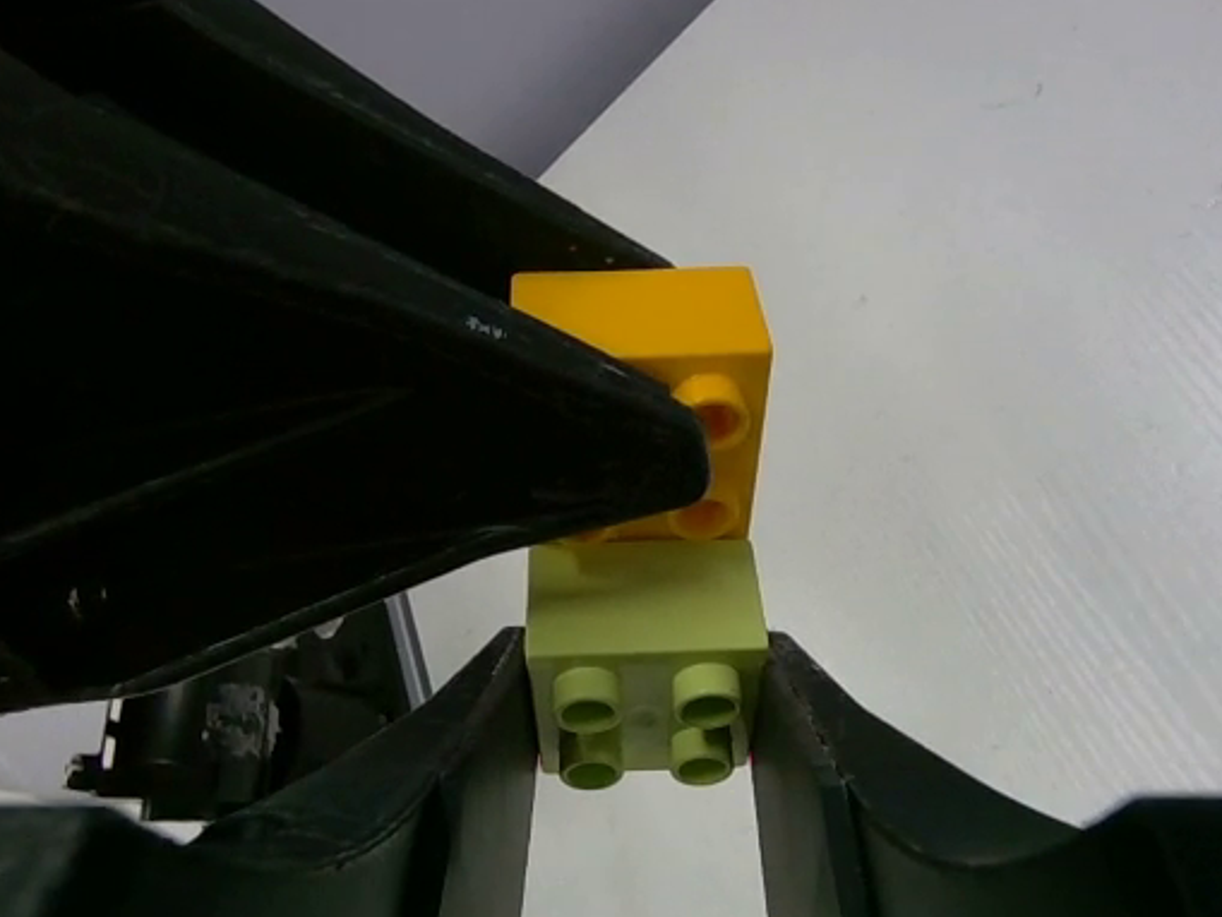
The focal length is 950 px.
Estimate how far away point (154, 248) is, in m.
0.080
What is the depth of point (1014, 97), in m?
0.382
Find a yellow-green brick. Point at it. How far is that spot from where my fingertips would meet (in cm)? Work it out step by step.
Where the fingertips would meet: at (644, 649), depth ≈ 14.9 cm
Yellow-green brick: at (644, 630), depth ≈ 12.9 cm
Forward = object depth − fingertip depth = 12.9 − 14.9 = -2.0 cm
Right of the fingertips ≈ 0.0 cm
Down from the fingertips ≈ -0.5 cm
Total distance = √(forward² + right² + down²) = √((-2.0)² + 0.0² + (-0.5)²) = 2.1 cm
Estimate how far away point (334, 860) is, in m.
0.058
